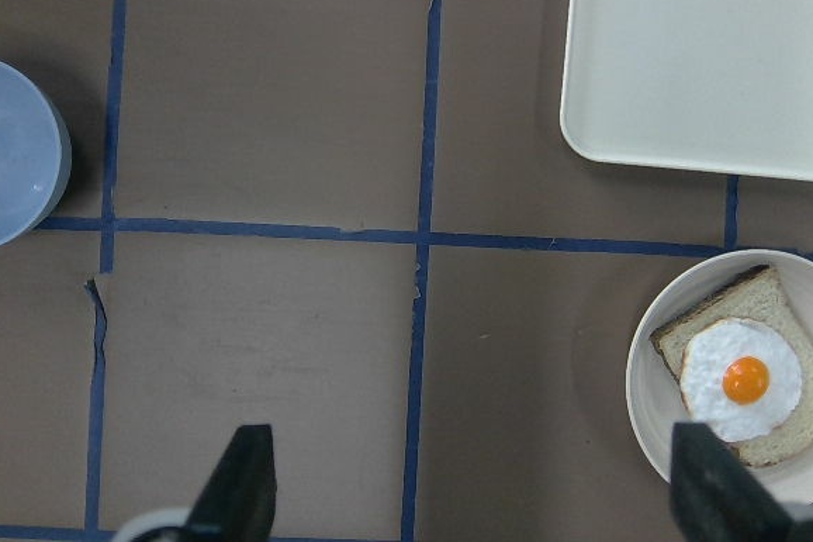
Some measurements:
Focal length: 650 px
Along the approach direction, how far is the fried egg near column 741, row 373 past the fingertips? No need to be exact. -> It's 31cm.
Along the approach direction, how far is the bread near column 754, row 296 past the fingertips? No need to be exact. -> It's 33cm.
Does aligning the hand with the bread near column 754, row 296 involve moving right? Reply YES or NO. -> YES
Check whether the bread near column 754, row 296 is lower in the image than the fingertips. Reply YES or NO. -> NO.
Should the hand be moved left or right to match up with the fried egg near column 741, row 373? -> Should be right.
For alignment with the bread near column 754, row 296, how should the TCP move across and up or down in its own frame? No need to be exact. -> The gripper should go 24cm right and 5cm down.
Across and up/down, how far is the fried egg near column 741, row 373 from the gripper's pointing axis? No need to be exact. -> It's 22cm right and 10cm down.
